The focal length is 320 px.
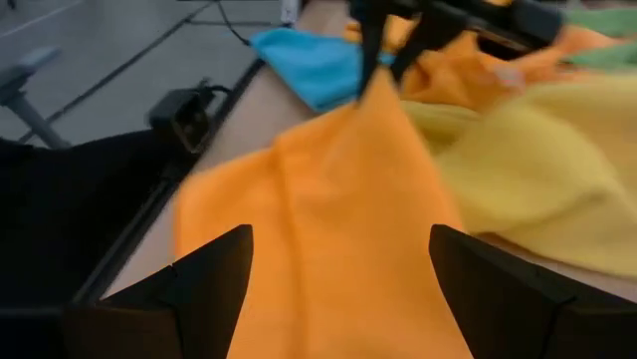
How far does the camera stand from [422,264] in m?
0.182

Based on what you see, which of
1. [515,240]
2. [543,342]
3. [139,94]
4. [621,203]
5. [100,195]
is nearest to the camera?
[543,342]

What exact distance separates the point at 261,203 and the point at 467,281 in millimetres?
173

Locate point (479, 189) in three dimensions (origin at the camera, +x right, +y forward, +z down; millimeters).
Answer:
(102, 201, 5)

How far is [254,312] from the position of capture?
18.6 cm

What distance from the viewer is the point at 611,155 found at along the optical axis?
7.15 inches

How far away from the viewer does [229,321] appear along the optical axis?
0.279 feet

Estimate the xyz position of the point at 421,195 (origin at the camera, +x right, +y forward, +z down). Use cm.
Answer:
(6.2, 19.1, 0.9)

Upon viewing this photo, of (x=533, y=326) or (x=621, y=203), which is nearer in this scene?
(x=533, y=326)

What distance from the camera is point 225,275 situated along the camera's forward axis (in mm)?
81

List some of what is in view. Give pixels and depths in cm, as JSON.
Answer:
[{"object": "cloth", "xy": [328, 229], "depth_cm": 21.0}]

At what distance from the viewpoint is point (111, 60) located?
232.7 cm

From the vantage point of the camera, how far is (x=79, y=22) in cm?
287.1

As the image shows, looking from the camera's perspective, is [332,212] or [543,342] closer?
[543,342]

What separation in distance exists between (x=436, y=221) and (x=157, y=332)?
6.41 inches

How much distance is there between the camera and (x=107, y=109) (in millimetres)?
1905

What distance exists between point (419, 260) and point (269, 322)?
0.092 meters

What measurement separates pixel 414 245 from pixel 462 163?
0.070 meters
